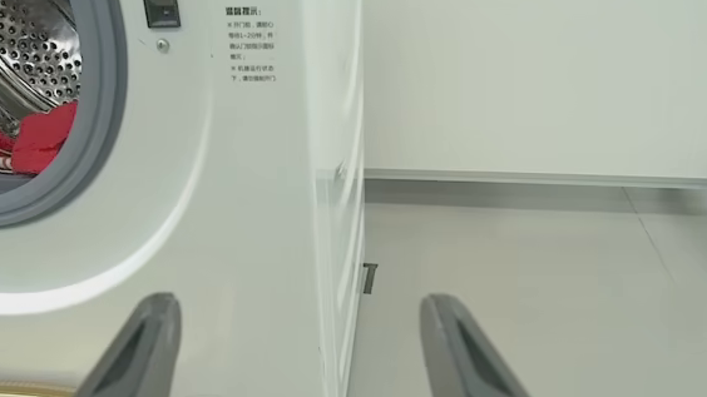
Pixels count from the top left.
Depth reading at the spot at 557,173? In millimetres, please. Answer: 1063
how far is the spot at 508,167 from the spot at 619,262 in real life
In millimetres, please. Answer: 229
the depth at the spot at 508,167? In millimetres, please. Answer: 1067
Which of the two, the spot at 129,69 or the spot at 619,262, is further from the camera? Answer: spot at 619,262
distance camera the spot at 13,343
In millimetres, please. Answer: 499
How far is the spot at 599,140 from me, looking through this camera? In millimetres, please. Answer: 1034
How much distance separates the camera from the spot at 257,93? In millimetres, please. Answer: 396
